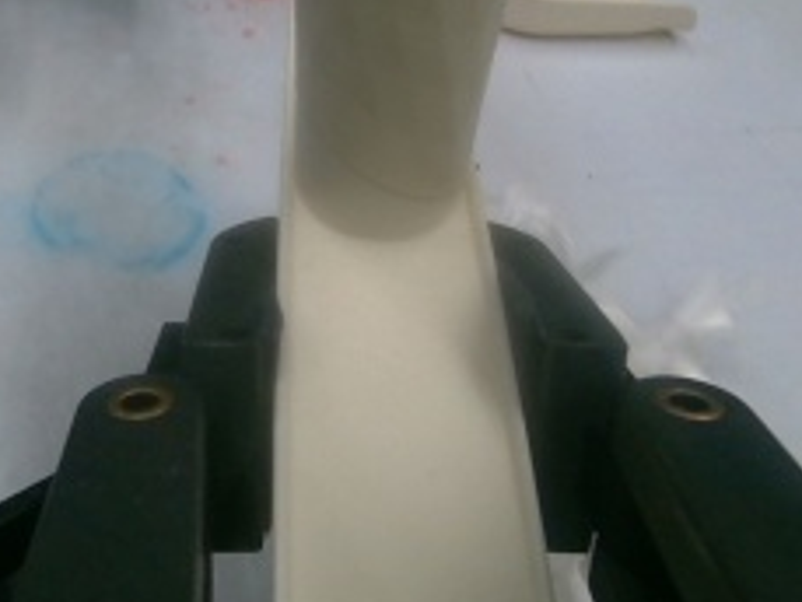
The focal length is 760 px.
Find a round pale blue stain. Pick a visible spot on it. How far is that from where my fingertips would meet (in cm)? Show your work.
Where the fingertips would meet: at (369, 321), depth ≈ 11.2 cm
Round pale blue stain: at (117, 204), depth ≈ 21.5 cm
Forward = object depth - fingertip depth = 21.5 - 11.2 = 10.3 cm
Right of the fingertips ≈ -6.3 cm
Down from the fingertips ≈ -2.5 cm
Straight-line distance = sqrt(forward^2 + right^2 + down^2) = sqrt(10.3^2 + (-6.3)^2 + (-2.5)^2) = 12.3 cm
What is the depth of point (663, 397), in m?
0.07
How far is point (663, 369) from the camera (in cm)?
20.8
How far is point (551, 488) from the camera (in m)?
0.08
